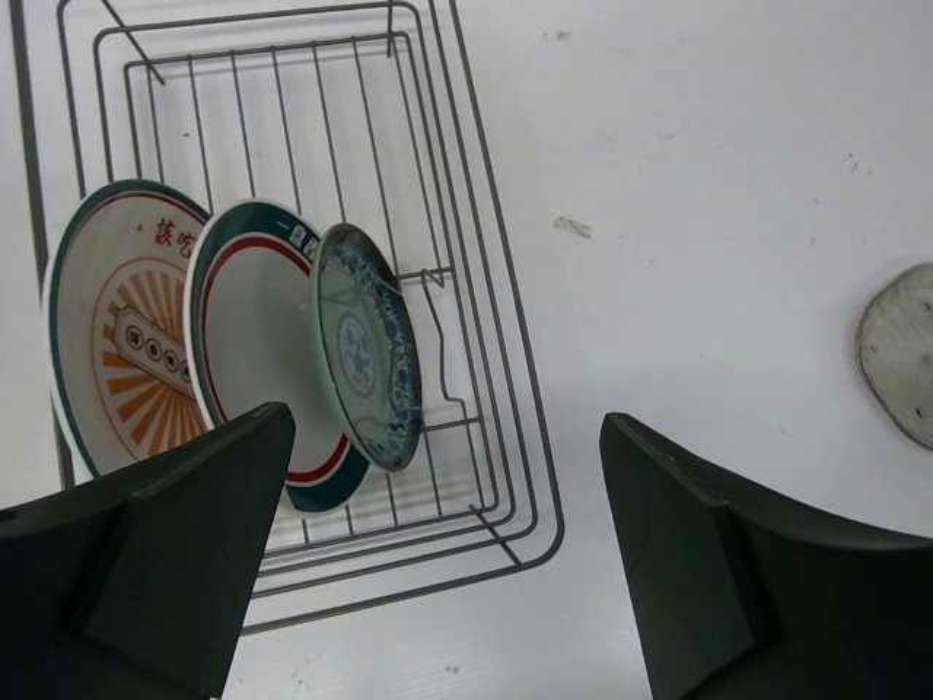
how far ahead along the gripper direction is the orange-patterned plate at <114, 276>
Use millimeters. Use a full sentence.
Along the tool axis, the orange-patterned plate at <114, 276> sits beyond the tool tip by 119 mm.

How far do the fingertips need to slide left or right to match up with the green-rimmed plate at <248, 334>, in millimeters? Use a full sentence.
The left/right displacement of the green-rimmed plate at <248, 334> relative to the tool tip is 110 mm left.

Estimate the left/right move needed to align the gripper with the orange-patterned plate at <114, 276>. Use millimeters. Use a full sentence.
The TCP must translate sideways to align with the orange-patterned plate at <114, 276>, by 164 mm left.

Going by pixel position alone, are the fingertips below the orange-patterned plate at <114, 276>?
Yes.

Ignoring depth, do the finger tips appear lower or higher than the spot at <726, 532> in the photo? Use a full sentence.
In the photo, the finger tips appear higher than the spot at <726, 532>.

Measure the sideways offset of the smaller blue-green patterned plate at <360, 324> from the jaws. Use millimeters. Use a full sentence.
To line the gripper up with the smaller blue-green patterned plate at <360, 324>, it needs to move 61 mm left.

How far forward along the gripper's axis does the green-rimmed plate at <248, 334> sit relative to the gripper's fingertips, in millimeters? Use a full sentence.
Measured along the approach axis, the fingertips are short of the green-rimmed plate at <248, 334> by 117 mm.

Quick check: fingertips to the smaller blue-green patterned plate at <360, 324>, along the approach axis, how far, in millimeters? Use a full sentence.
Measured along the approach axis, the fingertips are short of the smaller blue-green patterned plate at <360, 324> by 158 mm.

